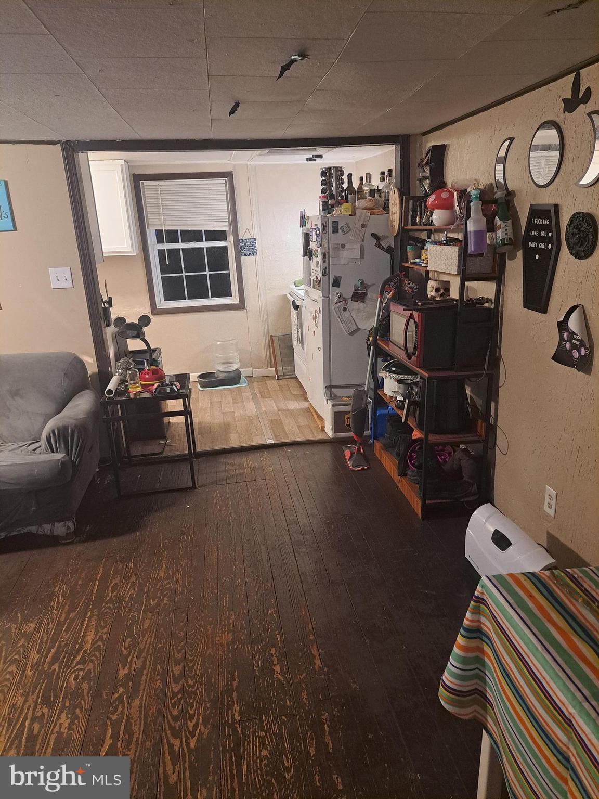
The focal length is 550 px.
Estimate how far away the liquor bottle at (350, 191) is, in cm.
386.9
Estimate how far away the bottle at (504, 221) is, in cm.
240.1
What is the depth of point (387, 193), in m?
3.747
